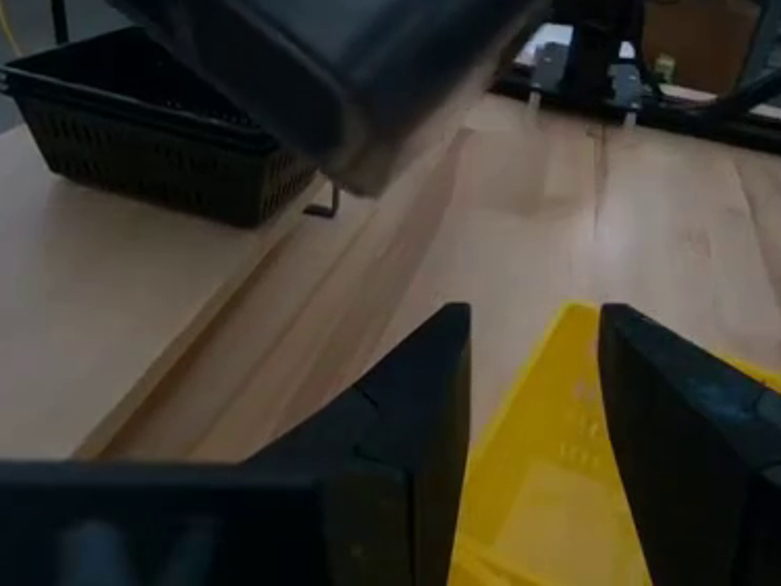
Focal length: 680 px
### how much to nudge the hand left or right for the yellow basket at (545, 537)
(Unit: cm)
1.6 cm to the right.

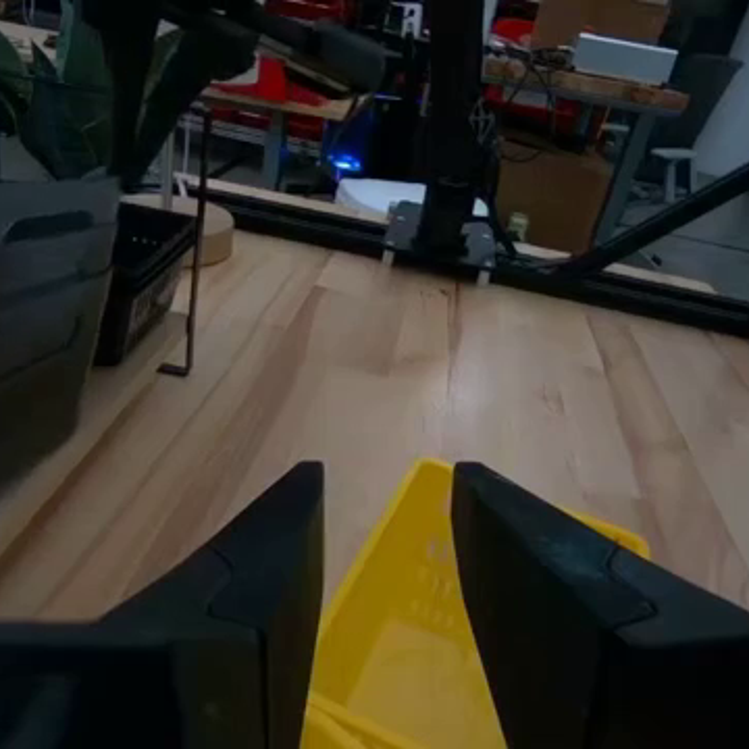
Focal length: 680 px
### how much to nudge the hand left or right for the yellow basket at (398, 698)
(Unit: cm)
1.6 cm to the right.

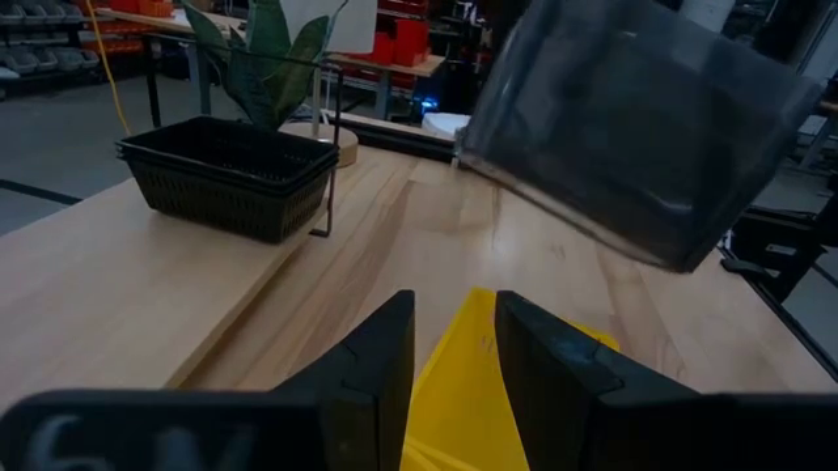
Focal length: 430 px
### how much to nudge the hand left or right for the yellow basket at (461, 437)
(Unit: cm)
1.6 cm to the right.

